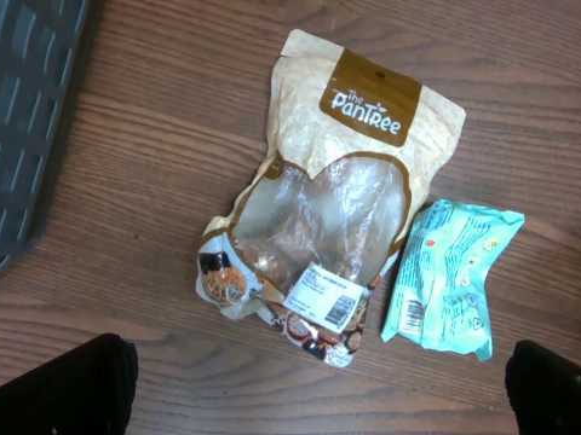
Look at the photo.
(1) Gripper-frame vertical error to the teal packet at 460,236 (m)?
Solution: down: 0.066 m
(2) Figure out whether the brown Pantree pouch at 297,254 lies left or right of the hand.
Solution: left
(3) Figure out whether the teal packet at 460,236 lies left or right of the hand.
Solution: right
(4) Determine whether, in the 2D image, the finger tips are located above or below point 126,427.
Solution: above
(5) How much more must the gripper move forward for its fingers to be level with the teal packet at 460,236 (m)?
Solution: ~0.181 m
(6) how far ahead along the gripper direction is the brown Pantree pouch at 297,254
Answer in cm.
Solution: ~16.6 cm
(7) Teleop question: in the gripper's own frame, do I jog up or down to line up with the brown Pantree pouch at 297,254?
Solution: down
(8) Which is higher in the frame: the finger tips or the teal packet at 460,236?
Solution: the teal packet at 460,236
